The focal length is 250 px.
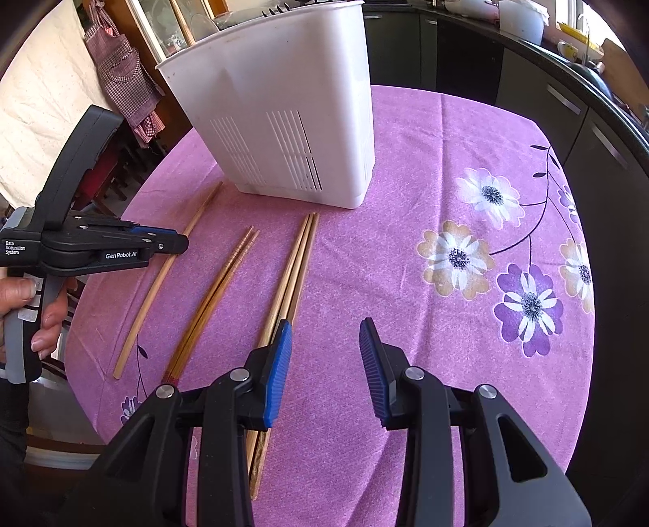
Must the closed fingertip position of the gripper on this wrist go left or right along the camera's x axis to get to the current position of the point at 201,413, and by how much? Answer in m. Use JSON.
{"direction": "left", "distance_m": 0.039}

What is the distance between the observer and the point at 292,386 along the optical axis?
15.0 centimetres

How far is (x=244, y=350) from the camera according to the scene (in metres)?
0.167

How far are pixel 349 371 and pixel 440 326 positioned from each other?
67 millimetres

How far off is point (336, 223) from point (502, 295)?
14.3cm

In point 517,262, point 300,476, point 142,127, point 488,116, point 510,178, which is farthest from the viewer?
point 142,127

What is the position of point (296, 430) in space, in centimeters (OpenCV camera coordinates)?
(-1.7, 10.5, 13.6)

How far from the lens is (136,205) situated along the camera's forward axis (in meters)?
0.291

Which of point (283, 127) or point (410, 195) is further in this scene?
point (410, 195)

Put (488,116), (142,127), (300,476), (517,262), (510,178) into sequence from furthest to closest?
(142,127), (488,116), (510,178), (517,262), (300,476)

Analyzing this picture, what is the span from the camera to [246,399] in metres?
0.069

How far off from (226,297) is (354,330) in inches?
4.06

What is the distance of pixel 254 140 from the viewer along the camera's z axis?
16.0 cm

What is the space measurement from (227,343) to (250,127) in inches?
6.19

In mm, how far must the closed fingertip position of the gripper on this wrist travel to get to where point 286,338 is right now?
29

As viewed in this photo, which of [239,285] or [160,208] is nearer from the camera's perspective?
[239,285]

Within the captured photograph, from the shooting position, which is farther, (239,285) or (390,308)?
(239,285)

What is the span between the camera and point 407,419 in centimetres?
6.7

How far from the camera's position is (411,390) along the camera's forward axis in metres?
0.074

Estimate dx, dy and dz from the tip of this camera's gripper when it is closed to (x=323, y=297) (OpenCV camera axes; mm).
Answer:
(0, -15, 45)

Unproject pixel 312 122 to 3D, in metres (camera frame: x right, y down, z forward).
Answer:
(-0.006, -0.086, 0.131)

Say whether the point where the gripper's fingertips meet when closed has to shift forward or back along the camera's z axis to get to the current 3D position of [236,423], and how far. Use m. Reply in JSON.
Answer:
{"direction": "back", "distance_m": 0.073}

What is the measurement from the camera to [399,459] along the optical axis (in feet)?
0.374

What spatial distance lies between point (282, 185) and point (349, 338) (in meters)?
0.134

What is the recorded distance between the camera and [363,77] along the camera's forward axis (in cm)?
11.6

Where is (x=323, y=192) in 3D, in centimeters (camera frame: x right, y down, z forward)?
(0.0, -6.0, 19.4)

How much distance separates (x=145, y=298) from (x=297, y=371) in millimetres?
177
